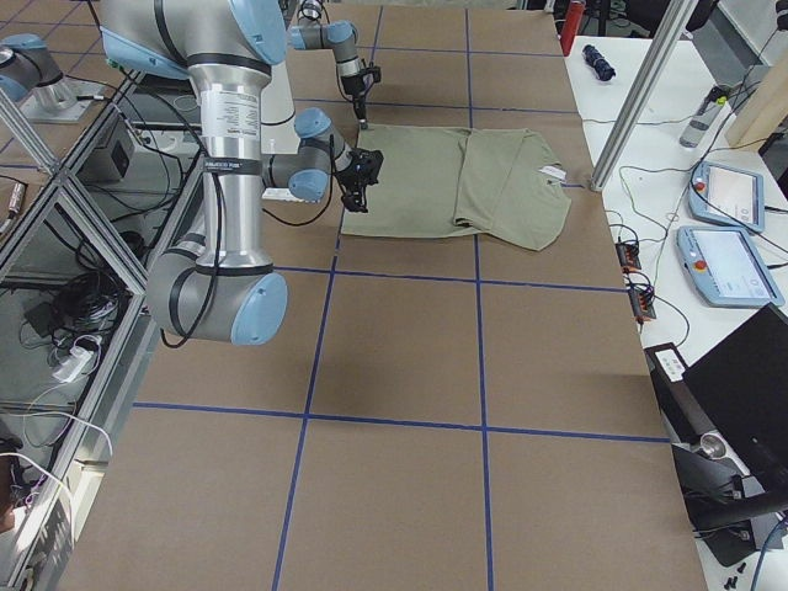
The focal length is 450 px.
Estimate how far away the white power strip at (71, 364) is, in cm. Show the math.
Physical size ≈ 16.0 cm
Endpoints: (57, 378), (85, 350)
Apparent size = √((85 − 57)² + (378 − 350)²) = 40 px
Distance = focal length × physical size / apparent size = 450 × 16.0 / 40 = 180.0 cm
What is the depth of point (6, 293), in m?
2.06
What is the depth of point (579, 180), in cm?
145.9
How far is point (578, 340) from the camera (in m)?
1.13
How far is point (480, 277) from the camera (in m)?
1.25
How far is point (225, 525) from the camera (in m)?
0.90
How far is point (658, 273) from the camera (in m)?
1.37
